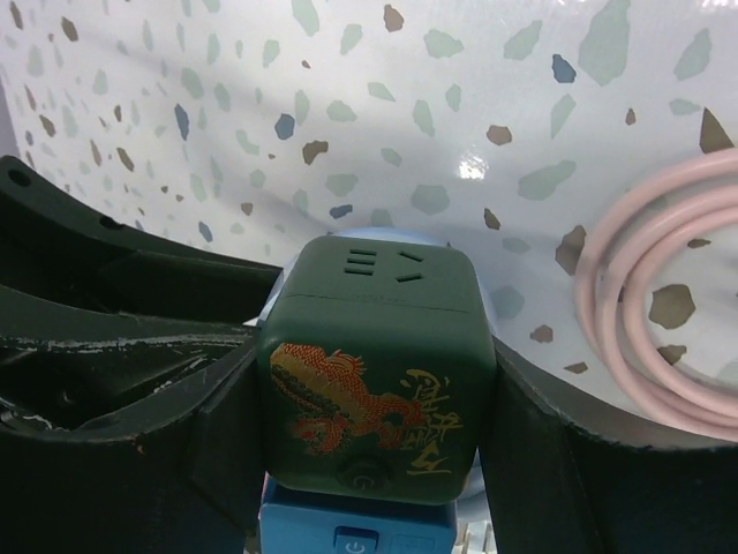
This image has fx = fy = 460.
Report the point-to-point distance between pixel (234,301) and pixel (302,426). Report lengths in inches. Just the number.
4
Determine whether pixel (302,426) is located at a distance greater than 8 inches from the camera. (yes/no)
no
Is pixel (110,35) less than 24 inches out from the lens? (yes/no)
yes
